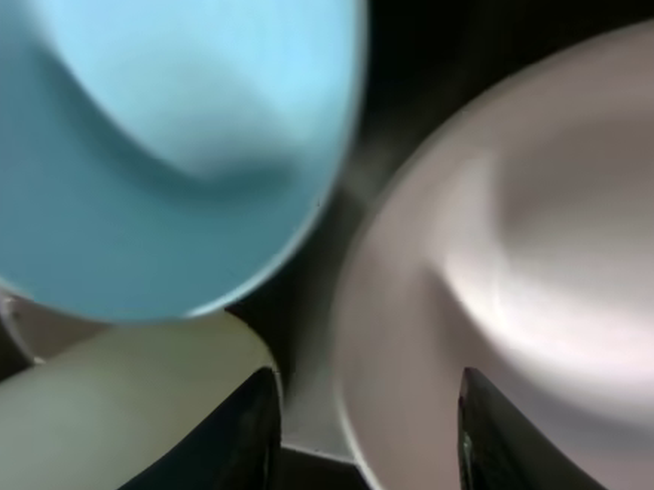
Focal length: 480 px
- the light blue bowl @ (146, 118) depth (from camera): 14.1 centimetres
- larger camera distance the point at (245, 141) or the point at (486, 76): the point at (245, 141)
- the point at (245, 141)–the light blue bowl @ (146, 118) distance: 3.1 centimetres
- depth reading for the point at (451, 319): 12.6 centimetres
- distance from camera to the point at (229, 293): 9.5 centimetres
- distance from camera to the point at (644, 358): 11.7 centimetres
- 3D distance between the point at (644, 358) and the point at (570, 438): 2.9 centimetres
